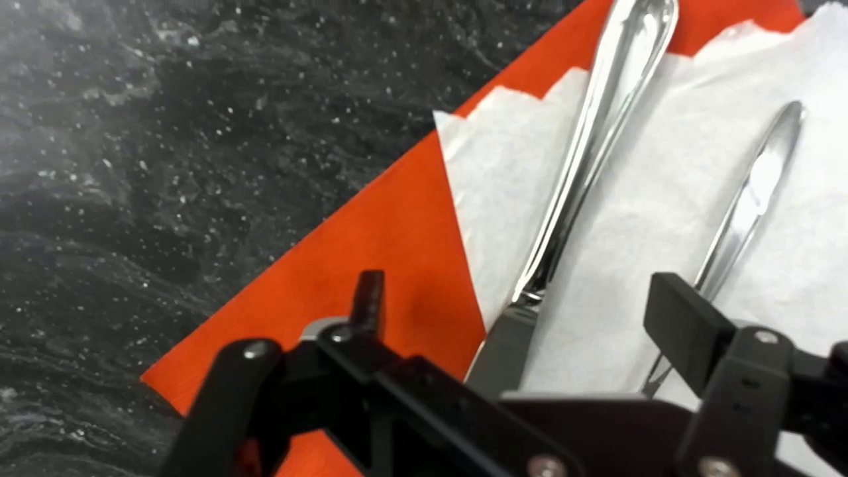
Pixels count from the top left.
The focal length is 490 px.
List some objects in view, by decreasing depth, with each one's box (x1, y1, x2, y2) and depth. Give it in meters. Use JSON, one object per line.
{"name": "orange napkin", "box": [142, 0, 803, 477], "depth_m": 0.168}
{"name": "white paper napkin", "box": [435, 5, 848, 394], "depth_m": 0.168}
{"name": "thin silver utensil", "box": [641, 101, 804, 398], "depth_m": 0.166}
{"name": "thin silver utensil", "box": [466, 0, 678, 399], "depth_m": 0.158}

